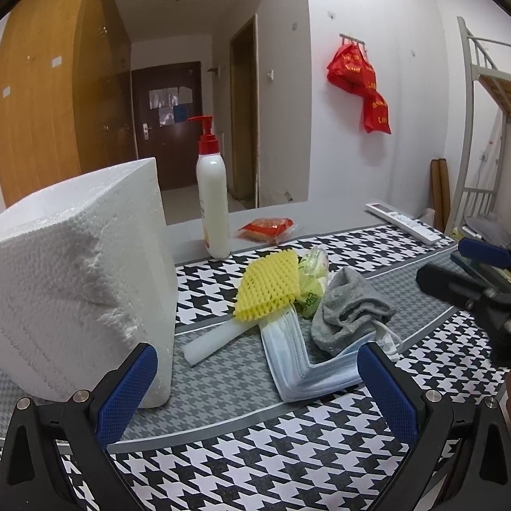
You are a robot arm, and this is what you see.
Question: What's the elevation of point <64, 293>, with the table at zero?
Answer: About 13 cm.

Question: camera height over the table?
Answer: About 18 cm.

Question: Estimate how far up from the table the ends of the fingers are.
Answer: About 8 cm.

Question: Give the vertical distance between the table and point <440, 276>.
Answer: About 12 cm.

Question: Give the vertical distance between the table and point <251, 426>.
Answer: About 0 cm.

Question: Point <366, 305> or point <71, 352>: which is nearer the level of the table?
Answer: Point <366, 305>.

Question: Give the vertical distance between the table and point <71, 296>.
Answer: About 12 cm.

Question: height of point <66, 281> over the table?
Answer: About 13 cm.

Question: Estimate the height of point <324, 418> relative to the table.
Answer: About 0 cm.

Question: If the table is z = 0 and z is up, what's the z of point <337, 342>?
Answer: About 3 cm.

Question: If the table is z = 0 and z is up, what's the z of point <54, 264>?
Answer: About 14 cm.

